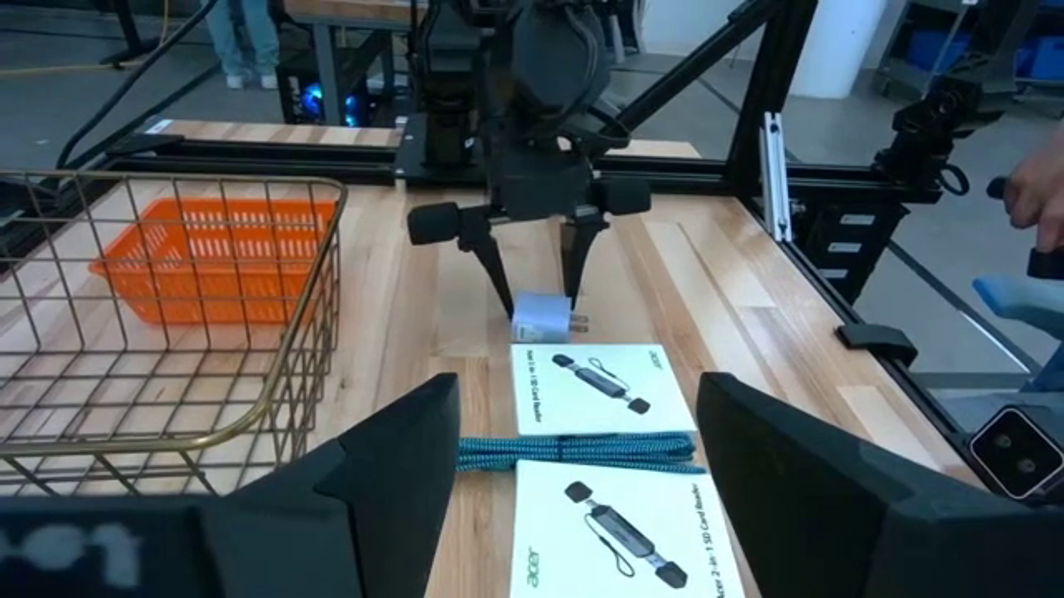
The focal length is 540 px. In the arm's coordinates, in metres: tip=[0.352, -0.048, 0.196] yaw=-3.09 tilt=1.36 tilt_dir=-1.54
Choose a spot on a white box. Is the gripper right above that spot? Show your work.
White box: pixel (592, 389)
Spot straight below the gripper: below the picture
Offset right in the picture ≈ 0.042 m
Offset up in the picture ≈ 0.200 m
Picture right, in the arm's axes = (cos(yaw), sin(yaw)) = (cos(-3.09), sin(-3.09)) = (-0.999, -0.052)
Picture up, in the arm's axes = (-sin(yaw), cos(yaw)) = (0.052, -0.999)
Move = offset right × picture right + offset up × picture up = 0.042 × (-0.999, -0.052) + 0.200 × (0.052, -0.999) = (-0.032, -0.202) m
Target = tip + move = (0.352, -0.048) + (-0.032, -0.202) = (0.320, -0.250) m
Distance to move = √((-0.032)² + (-0.202)²) = 0.205 m
Lined up (within 0.02 m)? 0.205 ≥ 0.02, so no
